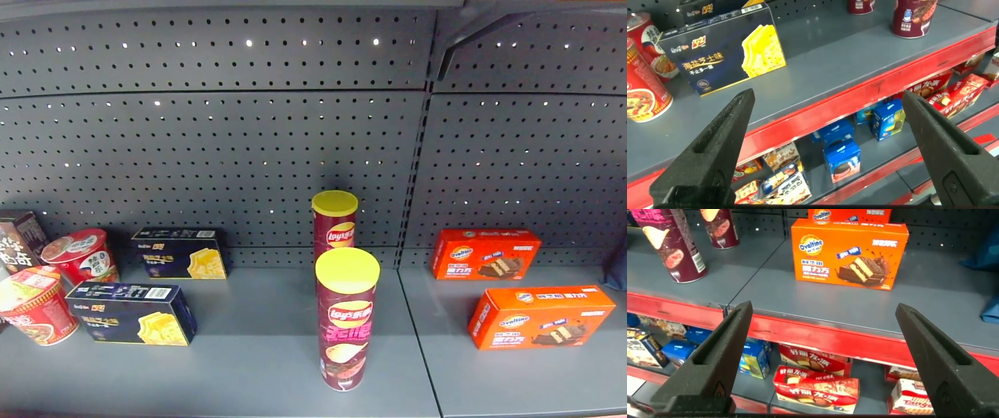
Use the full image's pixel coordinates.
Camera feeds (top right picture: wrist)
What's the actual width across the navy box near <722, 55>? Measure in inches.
Around 4.2 in.
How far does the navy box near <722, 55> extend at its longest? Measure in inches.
Around 6.2 in.
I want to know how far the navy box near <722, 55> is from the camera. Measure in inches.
Around 11.5 in.
